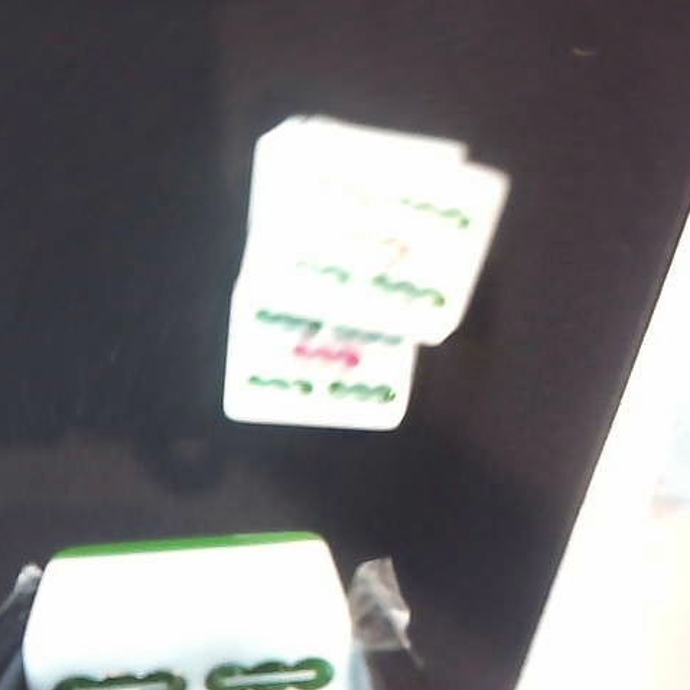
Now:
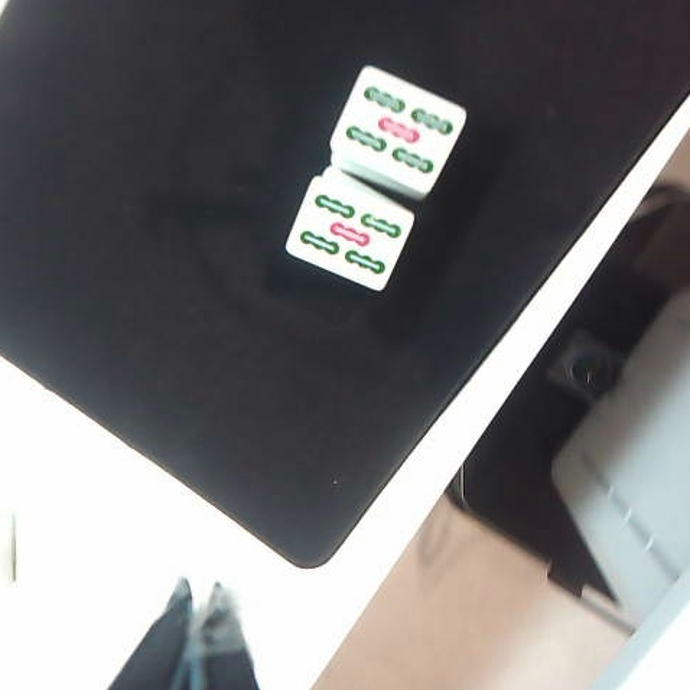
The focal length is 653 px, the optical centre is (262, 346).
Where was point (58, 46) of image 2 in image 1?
out of view
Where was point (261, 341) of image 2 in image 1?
hidden
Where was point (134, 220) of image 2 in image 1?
out of view
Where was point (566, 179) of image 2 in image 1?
[646, 136]
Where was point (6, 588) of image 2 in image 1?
out of view
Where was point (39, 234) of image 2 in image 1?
out of view
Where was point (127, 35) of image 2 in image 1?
out of view
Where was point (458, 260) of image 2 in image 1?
[517, 324]
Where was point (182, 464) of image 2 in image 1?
out of view
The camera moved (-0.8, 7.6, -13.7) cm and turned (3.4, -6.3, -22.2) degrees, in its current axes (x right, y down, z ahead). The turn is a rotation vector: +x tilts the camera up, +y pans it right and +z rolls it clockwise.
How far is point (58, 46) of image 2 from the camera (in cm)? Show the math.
Same point in image 1: out of view, so can't triangulate
Estimated depth ≈ 32.3 cm
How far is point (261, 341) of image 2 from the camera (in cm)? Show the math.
Same point in image 1: hidden, so can't triangulate
Estimated depth ≈ 33.1 cm
